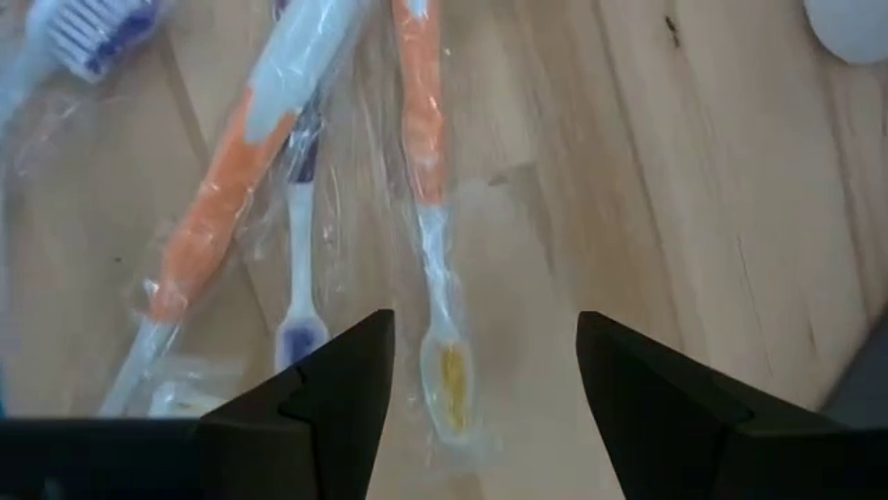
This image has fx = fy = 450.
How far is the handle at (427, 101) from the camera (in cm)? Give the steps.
True span ≈ 1.1 cm
Opposite edges: (404, 103), (442, 101)
Span in the image = sqrt((442 - 404)^2 + (103 - 101)^2) = 38 px
Depth = focal length * true span / span in the image = 450 * 1.1 / 38 = 13.0 cm
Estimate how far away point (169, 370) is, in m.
0.113
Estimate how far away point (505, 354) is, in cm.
13.5
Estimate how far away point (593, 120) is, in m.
0.138
